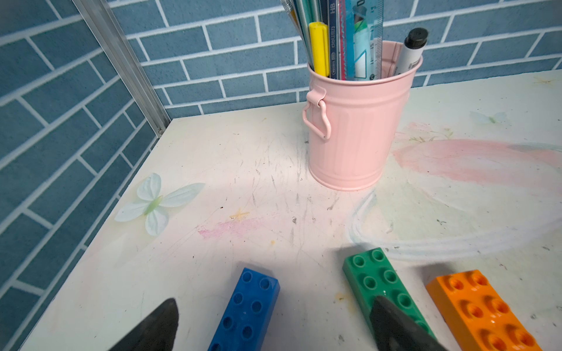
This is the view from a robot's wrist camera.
<question>If the robot grabbed the orange brick at column 481, row 319 when it meant to grab the light blue brick at column 243, row 85, did it err to the left or right?</question>
<answer>right</answer>
<question>If the wrist camera were rolled a full turn about its viewing axis before the shot, which side of the orange brick at column 481, row 319 would the light blue brick at column 243, row 85 appear on, right or left?</question>
<answer>left</answer>
<question>If the image is read out row by row starting from the top, is the orange brick at column 481, row 319 reached after the light blue brick at column 243, row 85?</question>
<answer>yes</answer>
